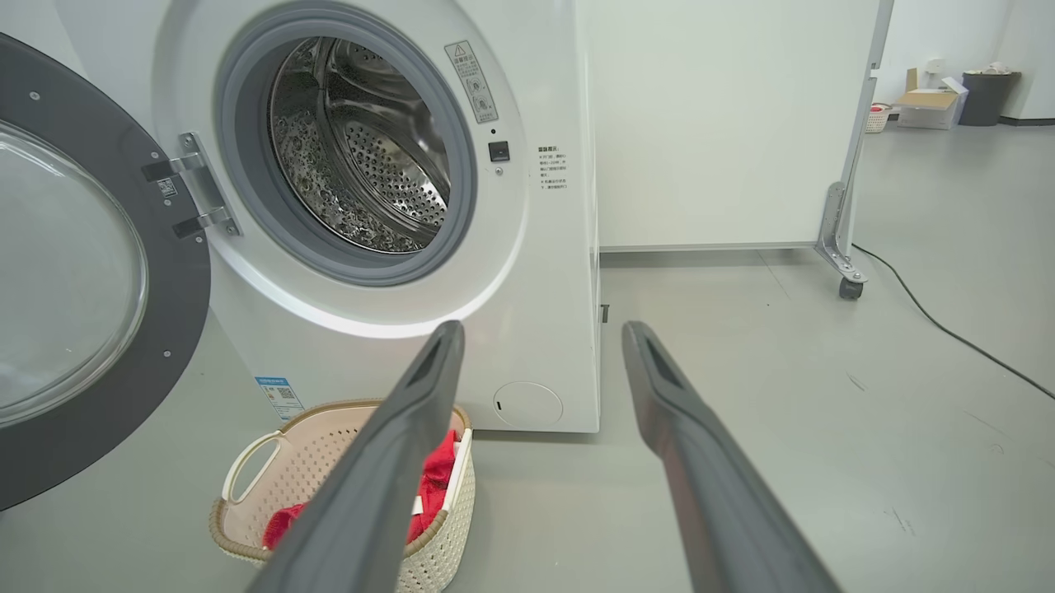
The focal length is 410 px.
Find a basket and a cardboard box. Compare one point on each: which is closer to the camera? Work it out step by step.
Basket: pixel (324, 429), depth: about 56.3 cm
Cardboard box: pixel (932, 105), depth: about 208.3 cm
Compare the depths: 56.3 < 208.3
Answer: basket
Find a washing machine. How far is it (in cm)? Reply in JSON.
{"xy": [276, 153], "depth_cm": 51.4}
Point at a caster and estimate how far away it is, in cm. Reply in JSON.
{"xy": [851, 289], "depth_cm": 85.6}
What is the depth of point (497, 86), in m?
0.386
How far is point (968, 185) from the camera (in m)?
1.360
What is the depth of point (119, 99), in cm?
43.6
